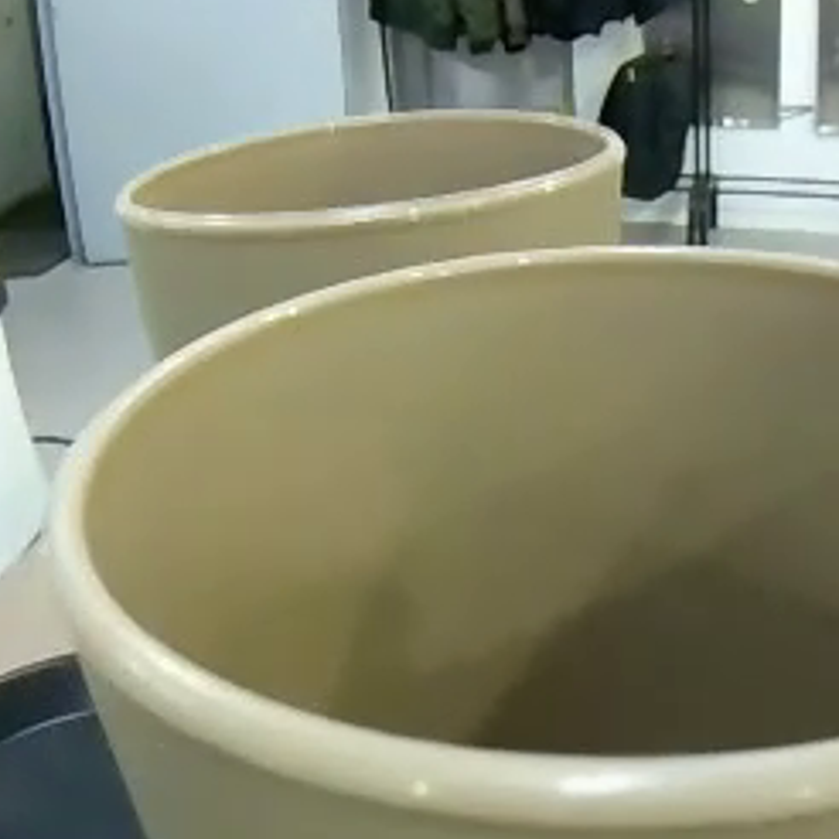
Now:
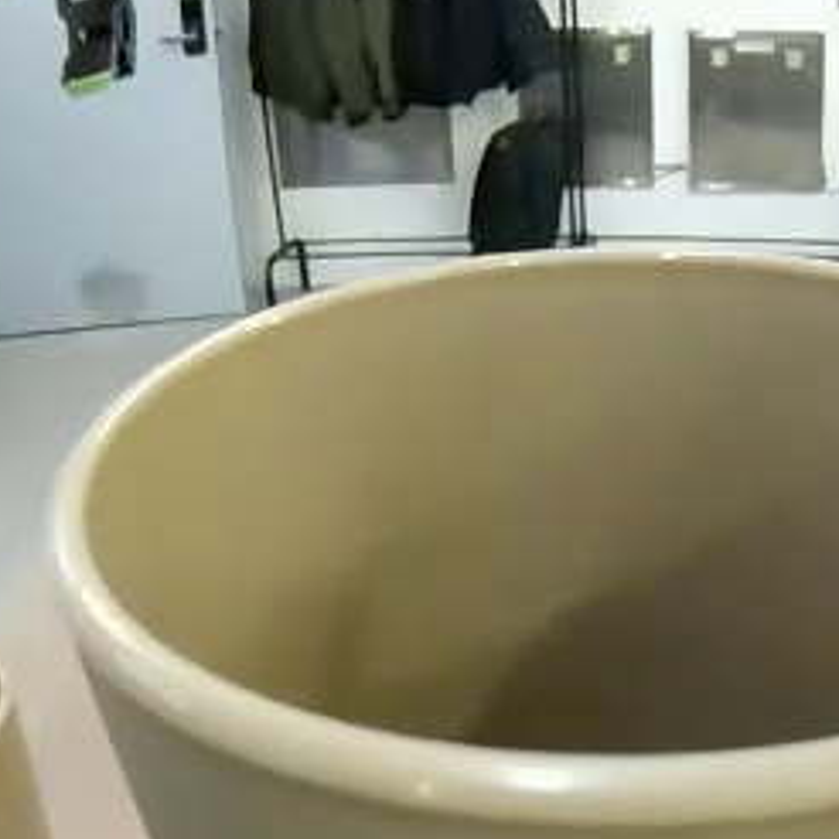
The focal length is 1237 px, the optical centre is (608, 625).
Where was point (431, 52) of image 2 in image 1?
out of view
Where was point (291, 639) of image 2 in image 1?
moved
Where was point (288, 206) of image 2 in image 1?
hidden
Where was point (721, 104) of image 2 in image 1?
out of view
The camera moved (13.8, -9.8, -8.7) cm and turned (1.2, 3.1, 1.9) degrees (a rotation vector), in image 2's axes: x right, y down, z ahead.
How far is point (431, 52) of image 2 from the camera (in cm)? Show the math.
Same point in image 1: out of view, so can't triangulate
Estimated depth ~ 333.8 cm
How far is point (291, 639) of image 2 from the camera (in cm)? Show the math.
Same point in image 1: it moved, so can't triangulate
Estimated depth ~ 11.7 cm
